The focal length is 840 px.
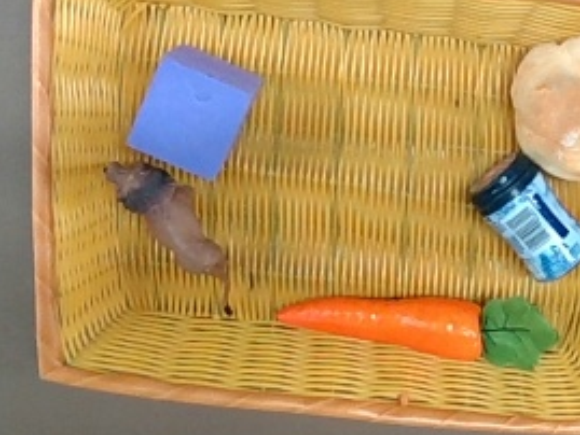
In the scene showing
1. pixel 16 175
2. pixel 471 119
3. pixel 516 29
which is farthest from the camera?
pixel 16 175

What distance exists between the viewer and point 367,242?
0.58 m

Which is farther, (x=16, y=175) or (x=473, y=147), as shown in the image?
(x=16, y=175)

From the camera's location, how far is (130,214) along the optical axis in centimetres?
59.5

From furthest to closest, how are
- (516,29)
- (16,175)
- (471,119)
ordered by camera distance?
(16,175), (471,119), (516,29)

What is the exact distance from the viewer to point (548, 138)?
0.51 meters

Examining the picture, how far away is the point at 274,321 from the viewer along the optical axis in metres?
0.60

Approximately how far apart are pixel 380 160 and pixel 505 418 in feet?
0.62

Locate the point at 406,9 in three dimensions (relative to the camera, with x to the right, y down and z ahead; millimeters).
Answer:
(74, -131, 516)

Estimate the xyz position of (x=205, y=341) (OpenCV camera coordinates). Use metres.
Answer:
(-0.056, 0.084, 0.592)

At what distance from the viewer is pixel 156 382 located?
1.852ft

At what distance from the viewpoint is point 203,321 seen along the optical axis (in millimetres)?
606

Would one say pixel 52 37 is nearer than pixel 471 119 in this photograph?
Yes

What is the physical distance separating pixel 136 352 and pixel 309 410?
0.12 metres

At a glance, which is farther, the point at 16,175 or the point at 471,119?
the point at 16,175

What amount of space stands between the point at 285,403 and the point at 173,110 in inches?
7.91

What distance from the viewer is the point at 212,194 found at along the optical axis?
592mm

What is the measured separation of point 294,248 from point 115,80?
0.546 ft

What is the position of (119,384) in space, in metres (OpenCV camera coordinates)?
(-0.108, 0.107, 0.563)

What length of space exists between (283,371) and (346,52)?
0.716 ft

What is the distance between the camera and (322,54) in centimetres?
55.9

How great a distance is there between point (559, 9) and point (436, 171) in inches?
5.49

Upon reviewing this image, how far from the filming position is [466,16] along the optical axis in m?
0.51
